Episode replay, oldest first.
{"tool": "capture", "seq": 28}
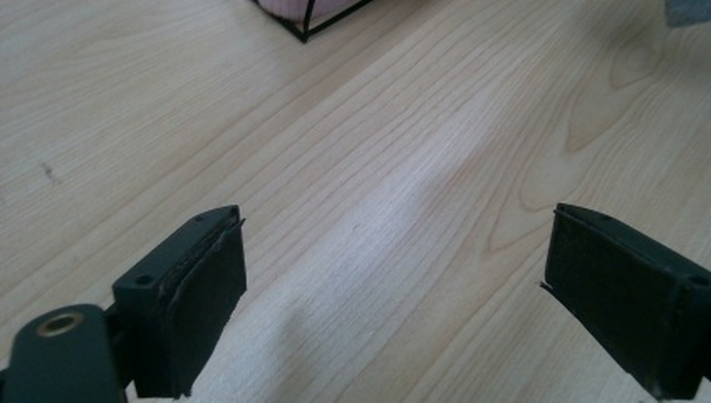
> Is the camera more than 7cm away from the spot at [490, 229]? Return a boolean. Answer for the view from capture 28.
True
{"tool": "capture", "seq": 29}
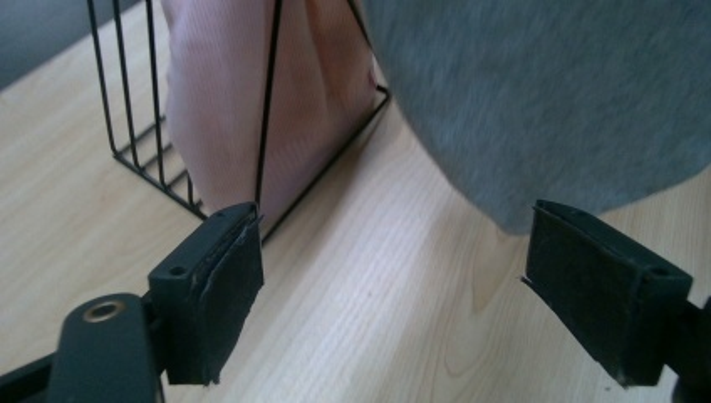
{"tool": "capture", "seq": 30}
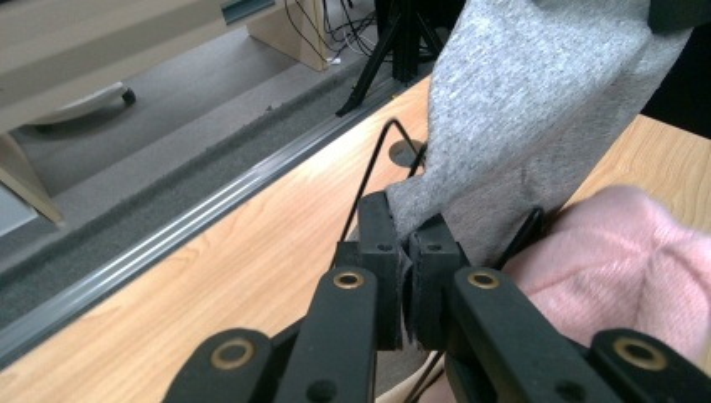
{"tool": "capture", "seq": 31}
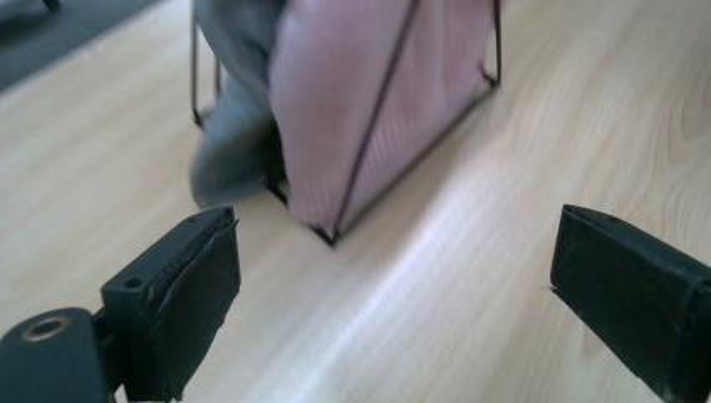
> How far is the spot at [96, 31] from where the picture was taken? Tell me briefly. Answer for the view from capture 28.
21.1cm.
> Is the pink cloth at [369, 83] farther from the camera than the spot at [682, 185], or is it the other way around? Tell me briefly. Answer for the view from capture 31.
The spot at [682, 185], I'd say.
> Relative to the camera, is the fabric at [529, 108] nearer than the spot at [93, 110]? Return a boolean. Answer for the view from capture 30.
True
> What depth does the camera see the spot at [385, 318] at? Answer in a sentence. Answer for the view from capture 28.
The spot at [385, 318] sits about 14.3cm away.
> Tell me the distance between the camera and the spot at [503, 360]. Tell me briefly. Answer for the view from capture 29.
Somewhere near 21.9cm.
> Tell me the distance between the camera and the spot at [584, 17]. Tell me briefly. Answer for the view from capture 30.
Roughly 9.7cm from the viewpoint.
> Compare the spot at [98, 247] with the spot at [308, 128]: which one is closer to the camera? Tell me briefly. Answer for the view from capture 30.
the spot at [98, 247]
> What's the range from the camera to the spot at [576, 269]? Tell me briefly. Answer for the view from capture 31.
8.6cm or so.
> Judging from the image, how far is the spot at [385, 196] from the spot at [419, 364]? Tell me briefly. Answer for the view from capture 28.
7.2cm or so.
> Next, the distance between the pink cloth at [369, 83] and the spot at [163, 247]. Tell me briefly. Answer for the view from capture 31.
roughly 11.3cm
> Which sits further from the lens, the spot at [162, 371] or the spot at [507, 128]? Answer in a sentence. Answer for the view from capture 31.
The more distant is the spot at [507, 128].
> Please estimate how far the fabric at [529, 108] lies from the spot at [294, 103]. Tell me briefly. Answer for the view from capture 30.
About 148.3cm.
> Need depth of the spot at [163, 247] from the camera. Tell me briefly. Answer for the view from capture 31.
Roughly 7.4cm from the viewpoint.
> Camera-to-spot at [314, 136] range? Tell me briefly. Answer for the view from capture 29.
Close to 25.4cm.
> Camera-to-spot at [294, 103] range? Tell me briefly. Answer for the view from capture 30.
Looks like 149.2cm.
